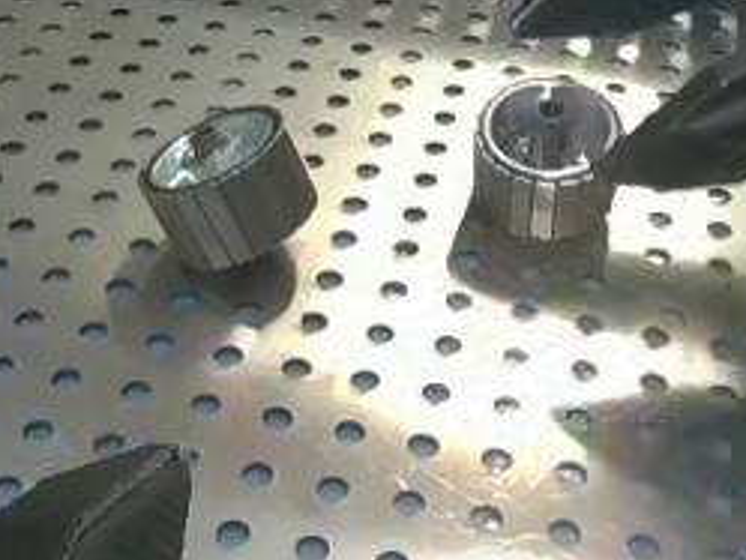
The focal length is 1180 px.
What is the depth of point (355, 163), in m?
0.30
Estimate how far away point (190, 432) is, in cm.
23.5
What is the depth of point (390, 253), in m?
0.28
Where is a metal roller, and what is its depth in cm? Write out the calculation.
Location: (226, 187)
Edges: (163, 225), (298, 152)
Size in the image = sqrt((298 - 163)^2 + (225 - 152)^2) = 153 px
Real size ≈ 3.3 cm
Distance from the camera = focal length * real size / size in the image = 1180 * 3.3 / 153 = 25.5 cm
